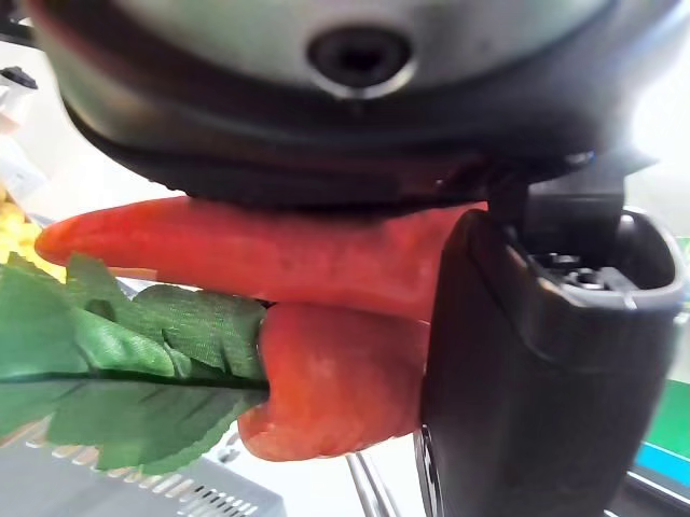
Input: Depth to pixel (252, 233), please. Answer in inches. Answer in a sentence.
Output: Along the camera's viewing axis, pixel (252, 233) is 3.0 in out.
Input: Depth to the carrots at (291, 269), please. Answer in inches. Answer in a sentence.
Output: Along the camera's viewing axis, the carrots at (291, 269) is 3.0 in out.
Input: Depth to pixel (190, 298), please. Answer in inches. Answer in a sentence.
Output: Along the camera's viewing axis, pixel (190, 298) is 3.3 in out.
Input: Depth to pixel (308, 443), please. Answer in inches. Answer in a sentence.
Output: Along the camera's viewing axis, pixel (308, 443) is 3.2 in out.
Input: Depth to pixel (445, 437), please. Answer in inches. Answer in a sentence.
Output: Along the camera's viewing axis, pixel (445, 437) is 2.8 in out.
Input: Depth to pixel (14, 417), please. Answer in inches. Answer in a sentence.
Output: Along the camera's viewing axis, pixel (14, 417) is 2.7 in out.
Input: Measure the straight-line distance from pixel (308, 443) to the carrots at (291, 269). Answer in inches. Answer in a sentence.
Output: The real-world distance between pixel (308, 443) and the carrots at (291, 269) is approximately 1.8 in.
